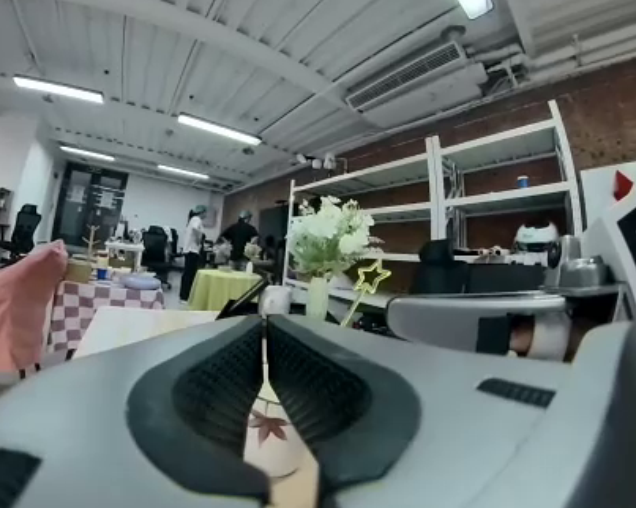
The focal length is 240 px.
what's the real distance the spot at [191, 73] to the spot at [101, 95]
Just about 109.3 cm.
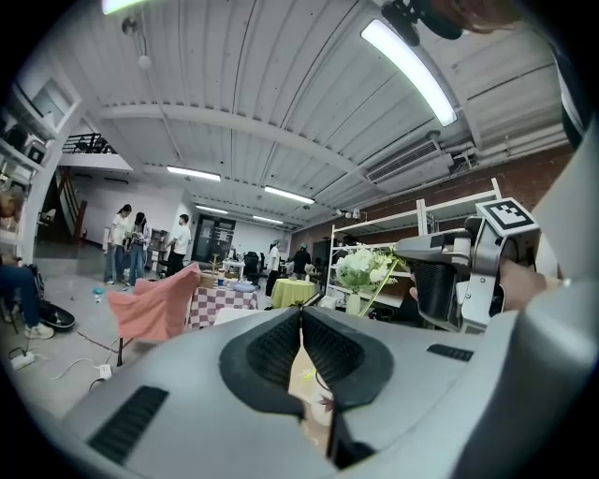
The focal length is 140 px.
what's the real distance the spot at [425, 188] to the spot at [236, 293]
Just about 323.6 cm.
